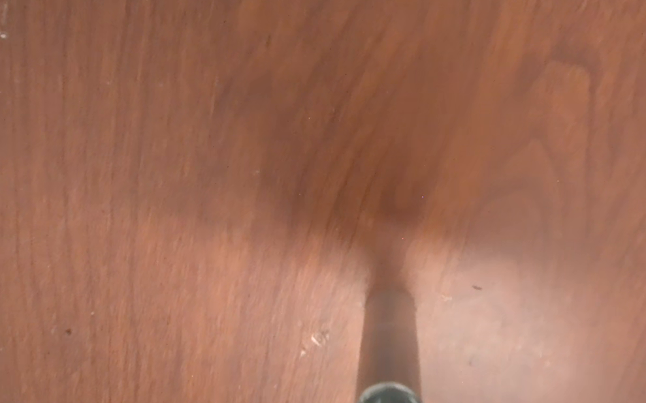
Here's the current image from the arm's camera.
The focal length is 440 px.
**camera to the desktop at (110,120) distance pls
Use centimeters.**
15.2

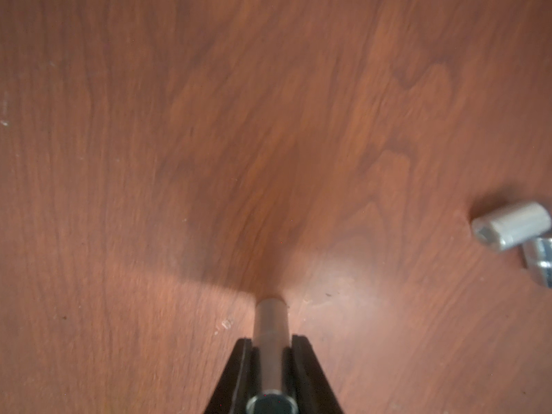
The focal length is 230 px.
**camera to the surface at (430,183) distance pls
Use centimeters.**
10.7

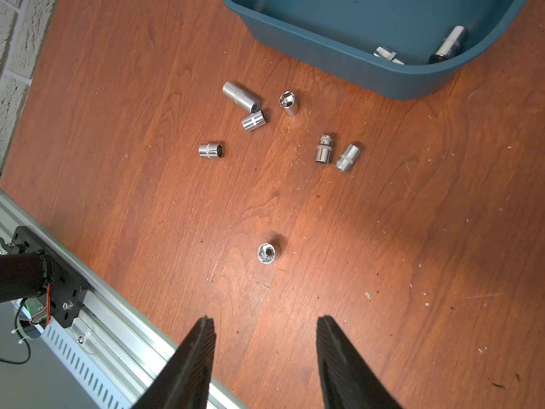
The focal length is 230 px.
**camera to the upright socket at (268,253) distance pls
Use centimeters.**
24.0

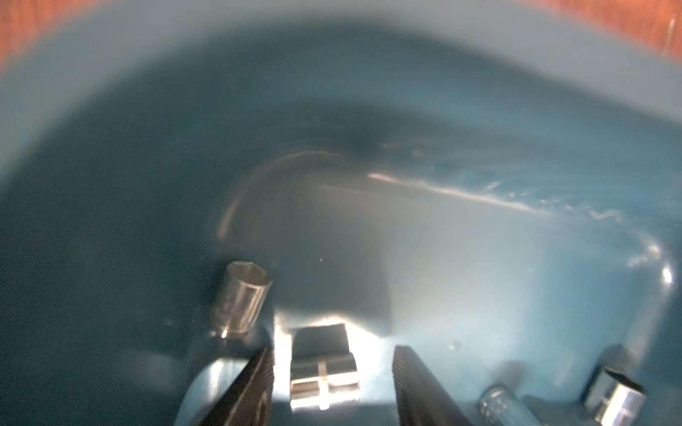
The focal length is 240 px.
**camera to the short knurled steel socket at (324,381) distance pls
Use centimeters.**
9.5

